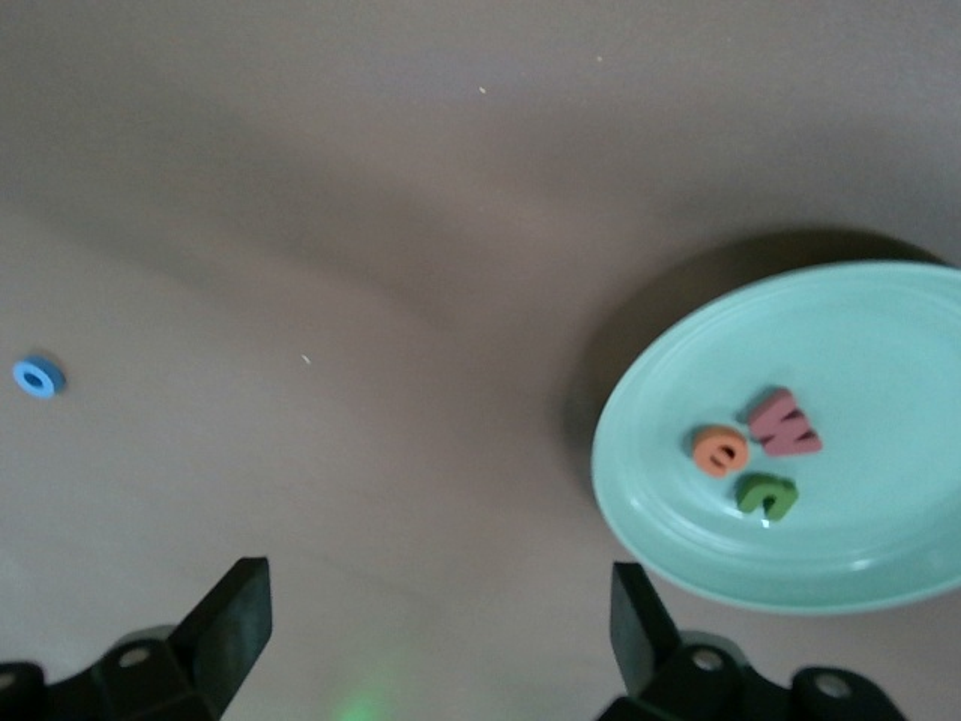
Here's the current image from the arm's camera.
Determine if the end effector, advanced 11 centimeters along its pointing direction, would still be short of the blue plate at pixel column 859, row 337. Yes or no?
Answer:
no
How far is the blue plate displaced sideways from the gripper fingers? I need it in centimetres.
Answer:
right 16.6 centimeters
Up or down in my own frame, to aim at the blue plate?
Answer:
up
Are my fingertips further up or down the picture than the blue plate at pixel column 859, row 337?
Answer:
down
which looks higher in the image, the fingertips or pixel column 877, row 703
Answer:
the fingertips
